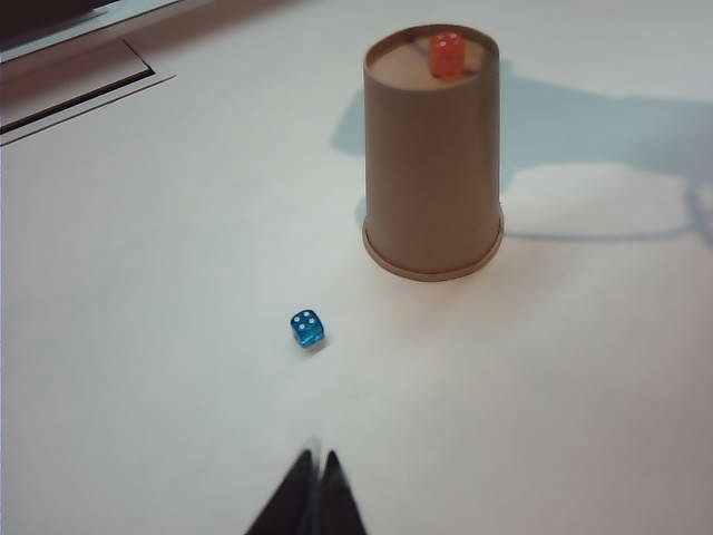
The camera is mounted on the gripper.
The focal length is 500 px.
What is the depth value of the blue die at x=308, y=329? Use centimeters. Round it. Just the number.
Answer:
22
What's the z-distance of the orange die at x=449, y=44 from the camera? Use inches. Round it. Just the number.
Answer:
7
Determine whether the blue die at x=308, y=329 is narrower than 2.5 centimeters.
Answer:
yep
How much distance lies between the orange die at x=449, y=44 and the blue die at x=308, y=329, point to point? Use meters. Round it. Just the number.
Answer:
0.13
